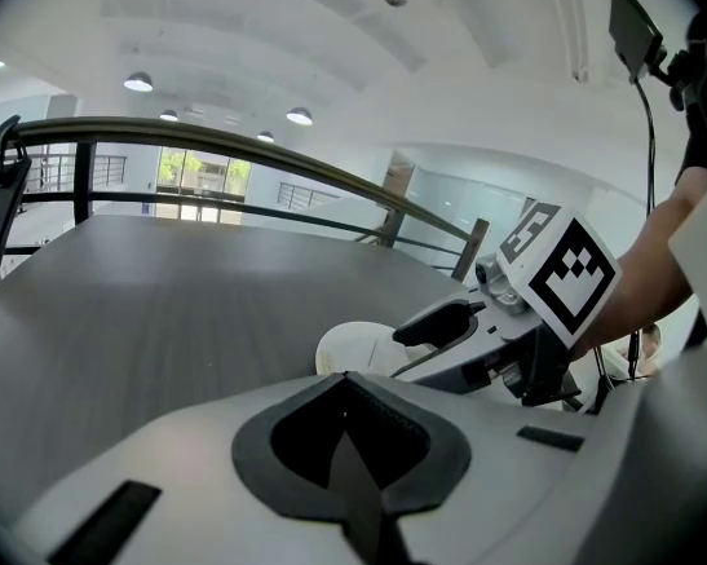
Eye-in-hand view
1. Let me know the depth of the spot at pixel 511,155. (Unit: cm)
177.4 centimetres
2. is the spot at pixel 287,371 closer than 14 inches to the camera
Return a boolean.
true
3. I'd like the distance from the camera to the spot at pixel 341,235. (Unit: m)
2.829 metres
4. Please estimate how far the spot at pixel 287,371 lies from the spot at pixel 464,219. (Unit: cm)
496.6 centimetres
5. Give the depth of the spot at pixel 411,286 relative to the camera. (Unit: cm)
53.8 centimetres
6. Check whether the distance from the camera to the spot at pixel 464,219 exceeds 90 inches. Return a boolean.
true
